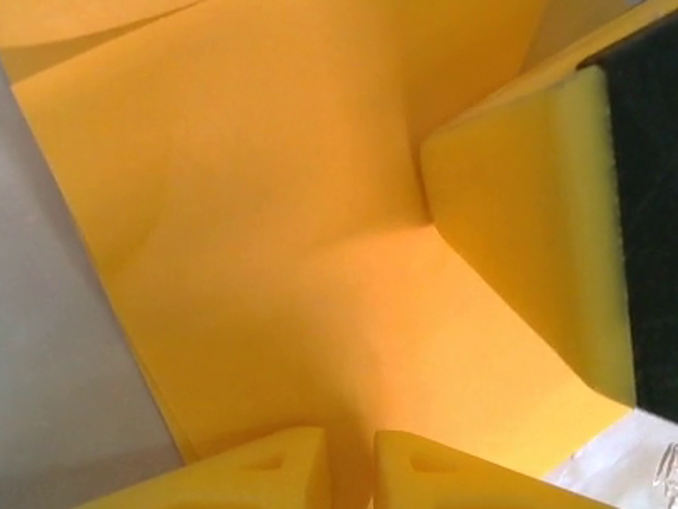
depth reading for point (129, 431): 8.4 centimetres.
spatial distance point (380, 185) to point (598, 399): 6.2 centimetres.
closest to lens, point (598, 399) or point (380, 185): Point (380, 185).
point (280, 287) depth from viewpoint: 8.9 centimetres.
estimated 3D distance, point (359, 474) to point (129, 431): 3.5 centimetres.
